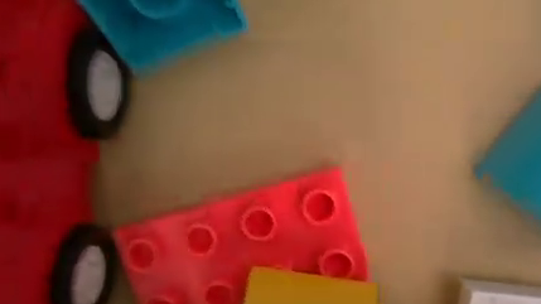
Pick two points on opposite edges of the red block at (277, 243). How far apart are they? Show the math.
Actual span ≈ 6.2 cm
Edges: (133, 286), (356, 220)
Span in the image = sqrt((356 - 133)^2 + (286 - 220)^2) = 233 px
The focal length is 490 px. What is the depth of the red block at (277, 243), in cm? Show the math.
Depth = focal length * actual span / span in the image = 490 * 6.2 / 233 = 13.0 cm
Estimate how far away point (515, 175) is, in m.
0.123
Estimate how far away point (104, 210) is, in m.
0.143
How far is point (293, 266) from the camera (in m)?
0.130
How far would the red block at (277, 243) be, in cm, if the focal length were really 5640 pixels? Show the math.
Depth = focal length * actual span / span in the image = 5640 * 6.2 / 233 = 150.1 cm
